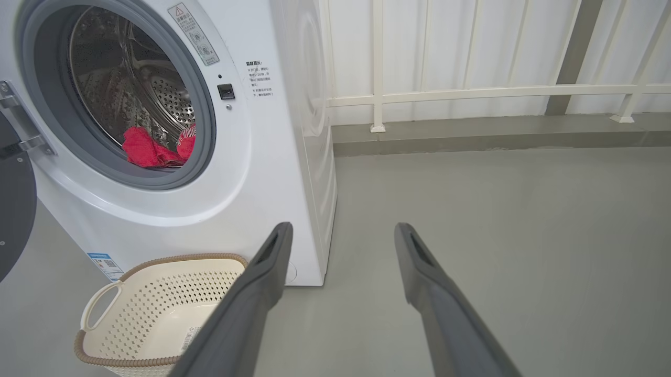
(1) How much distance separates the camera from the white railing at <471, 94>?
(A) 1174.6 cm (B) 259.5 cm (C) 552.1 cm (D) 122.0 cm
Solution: (D)
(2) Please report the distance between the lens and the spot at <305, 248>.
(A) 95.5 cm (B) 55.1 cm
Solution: (B)
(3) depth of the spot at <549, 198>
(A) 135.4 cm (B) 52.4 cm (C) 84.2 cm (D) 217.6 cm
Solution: (C)
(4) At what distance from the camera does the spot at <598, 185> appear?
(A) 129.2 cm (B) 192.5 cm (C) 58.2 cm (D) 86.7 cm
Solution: (D)
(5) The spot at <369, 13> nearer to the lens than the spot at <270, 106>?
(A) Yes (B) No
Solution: (B)
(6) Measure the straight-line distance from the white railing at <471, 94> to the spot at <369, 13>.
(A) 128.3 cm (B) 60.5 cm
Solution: (B)
